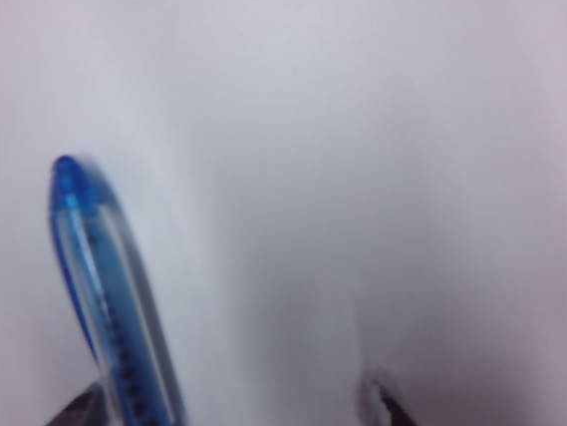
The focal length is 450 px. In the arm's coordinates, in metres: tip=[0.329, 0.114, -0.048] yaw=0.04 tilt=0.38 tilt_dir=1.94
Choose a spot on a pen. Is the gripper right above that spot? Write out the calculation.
Pen: pixel (113, 308)
Going straight down, the gripper lands at: (232, 390)
Error right in the image ≈ -0.023 m
Error up in the image ≈ 0.018 m
Image right, in the arm's axes = (cos(yaw), sin(yaw)) = (cos(0.04), sin(0.04)) = (0.999, 0.040)
Image up, in the arm's axes = (-sin(yaw), cos(yaw)) = (-0.040, 0.999)
Move = error right · image right + error up · image up = -0.023 · (0.999, 0.040) + 0.018 · (-0.040, 0.999) = (-0.024, 0.017) m
Goal = tip + move = (0.329, 0.114) + (-0.024, 0.017) = (0.305, 0.131) m
Length of the move = √((-0.024)² + 0.017²) = 0.029 m
Lined up (within 0.02 m)? 0.029 ≥ 0.02, so no
